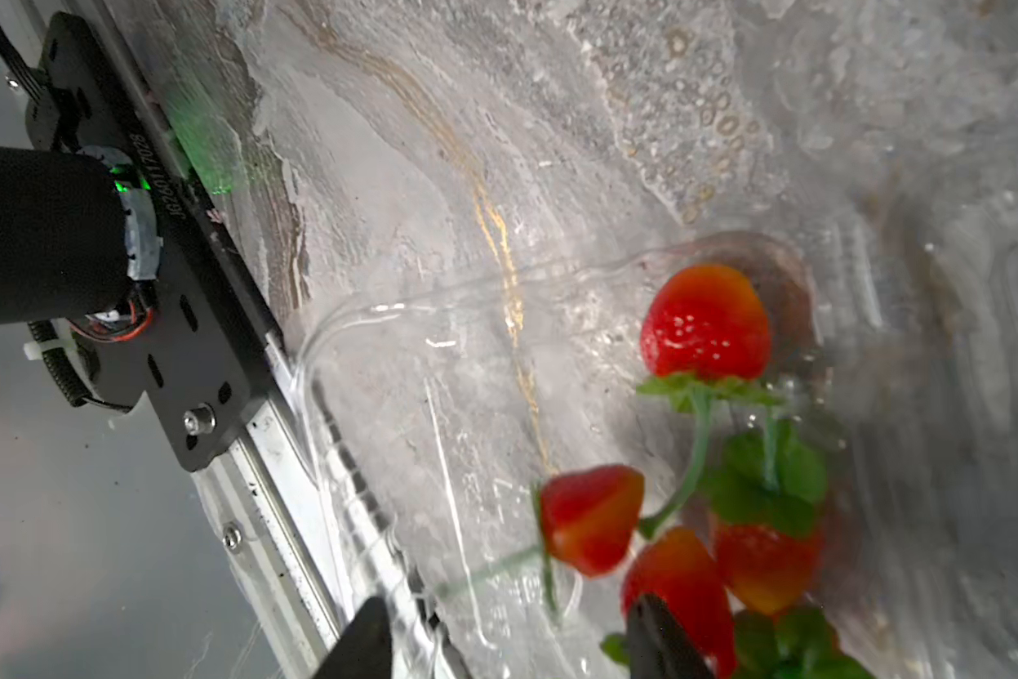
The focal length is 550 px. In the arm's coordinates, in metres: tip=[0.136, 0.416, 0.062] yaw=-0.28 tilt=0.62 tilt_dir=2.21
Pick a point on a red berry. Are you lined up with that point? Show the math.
Red berry: pixel (687, 574)
Going straight down, the gripper lands at: (582, 562)
Error right in the picture ≈ 0.020 m
Error up in the picture ≈ 0.002 m
Picture right, in the arm's axes = (cos(yaw), sin(yaw)) = (cos(-0.28), sin(-0.28)) = (0.961, -0.276)
Picture up, in the arm's axes = (-sin(yaw), cos(yaw)) = (0.276, 0.961)
Move = error right × picture right + error up × picture up = 0.020 × (0.961, -0.276) + 0.002 × (0.276, 0.961) = (0.020, -0.004) m
New position = tip + move = (0.136, 0.416) + (0.020, -0.004) = (0.156, 0.412) m
Distance to move = √(0.020² + (-0.004)²) = 0.02040 m
Lined up (within 0.02 m)? 0.02040 ≥ 0.02, so no
